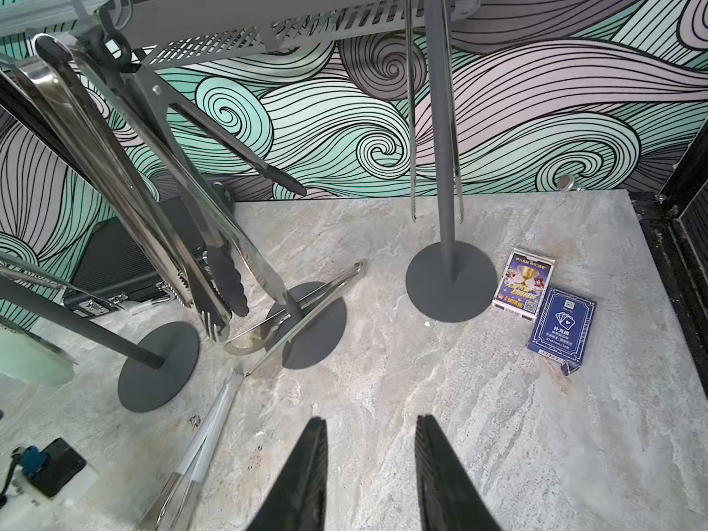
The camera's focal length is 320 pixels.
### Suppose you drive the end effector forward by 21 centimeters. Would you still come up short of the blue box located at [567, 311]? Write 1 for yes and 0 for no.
1

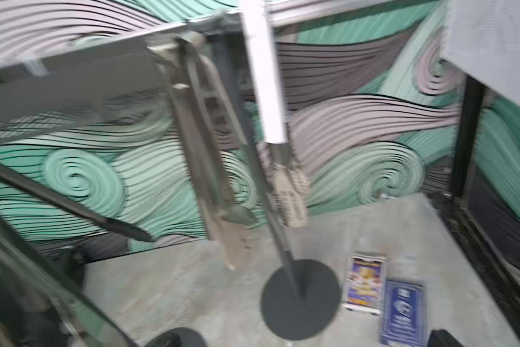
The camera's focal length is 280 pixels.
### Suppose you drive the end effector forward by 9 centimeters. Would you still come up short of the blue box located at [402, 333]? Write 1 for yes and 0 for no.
1

